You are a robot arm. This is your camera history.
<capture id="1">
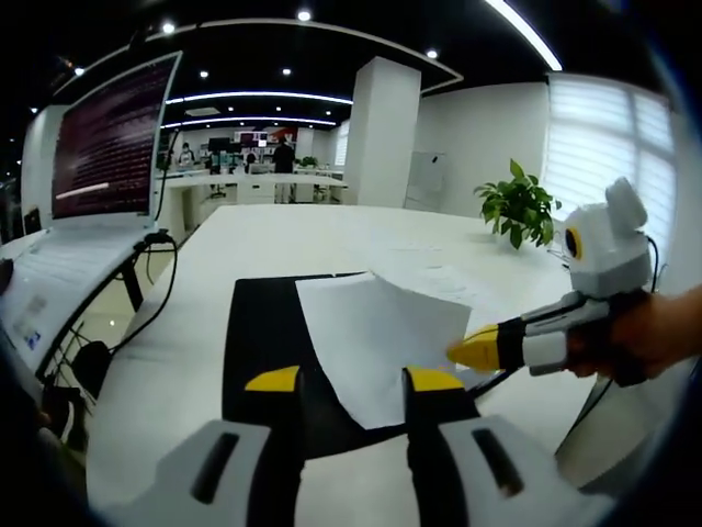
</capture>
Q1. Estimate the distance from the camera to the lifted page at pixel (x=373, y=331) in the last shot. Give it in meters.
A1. It's roughly 0.298 meters from the lens.

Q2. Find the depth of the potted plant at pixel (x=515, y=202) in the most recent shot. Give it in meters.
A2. Depth: 0.742 meters.

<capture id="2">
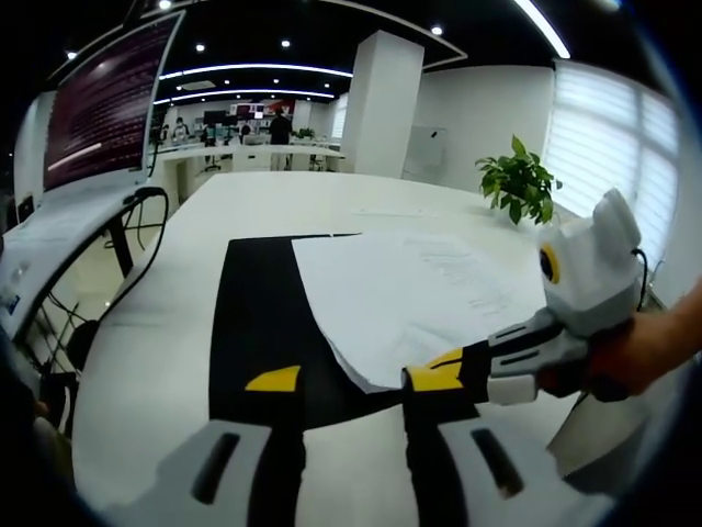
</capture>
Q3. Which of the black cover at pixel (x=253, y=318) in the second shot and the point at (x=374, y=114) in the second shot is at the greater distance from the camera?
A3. My answer is the point at (x=374, y=114) in the second shot.

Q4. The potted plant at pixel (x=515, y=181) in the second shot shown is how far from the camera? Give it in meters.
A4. That's 0.704 meters.

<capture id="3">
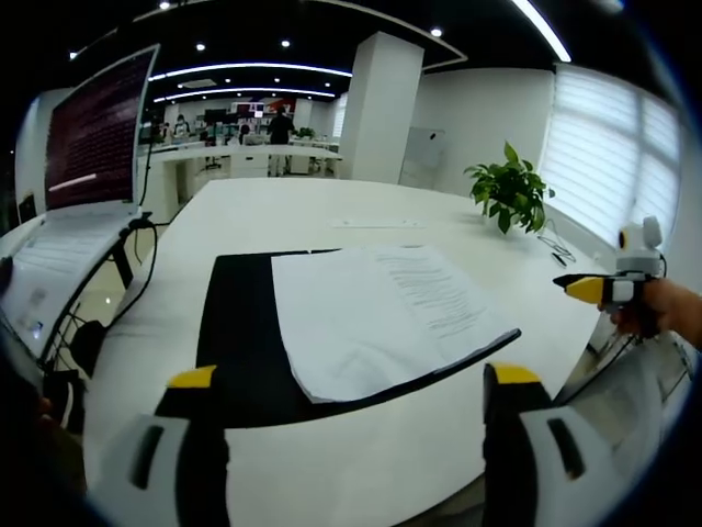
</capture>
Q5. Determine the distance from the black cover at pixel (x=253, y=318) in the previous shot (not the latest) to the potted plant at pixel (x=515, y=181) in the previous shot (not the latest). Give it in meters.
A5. About 0.967 meters apart.

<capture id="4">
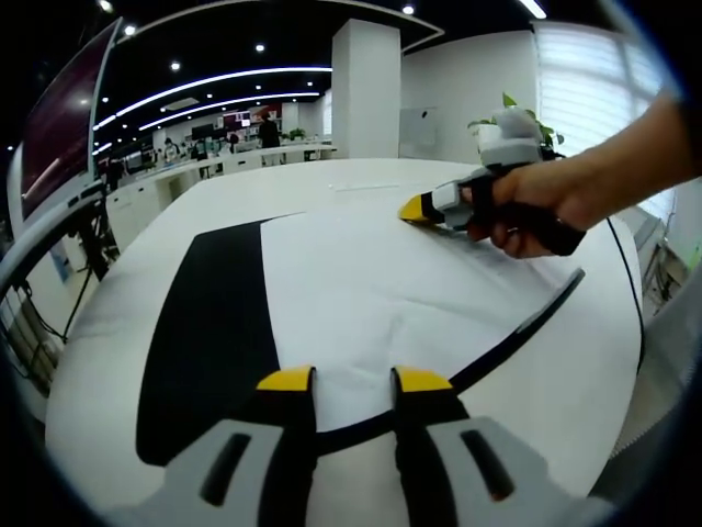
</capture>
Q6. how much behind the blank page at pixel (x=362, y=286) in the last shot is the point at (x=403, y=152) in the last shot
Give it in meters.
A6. Around 3.337 meters, I think.

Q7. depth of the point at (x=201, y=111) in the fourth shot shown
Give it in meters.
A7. 4.477 meters.

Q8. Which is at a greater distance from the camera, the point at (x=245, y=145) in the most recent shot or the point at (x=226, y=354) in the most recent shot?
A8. The more distant is the point at (x=245, y=145) in the most recent shot.

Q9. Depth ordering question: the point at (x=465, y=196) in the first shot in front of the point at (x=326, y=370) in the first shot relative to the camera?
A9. No

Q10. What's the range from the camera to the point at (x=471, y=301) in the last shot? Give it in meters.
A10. Around 0.161 meters.

